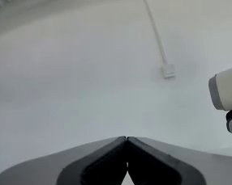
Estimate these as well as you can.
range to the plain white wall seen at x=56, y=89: 30 inches
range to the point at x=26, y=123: 30 inches
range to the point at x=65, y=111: 29 inches
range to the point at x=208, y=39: 27 inches
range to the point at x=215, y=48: 26 inches
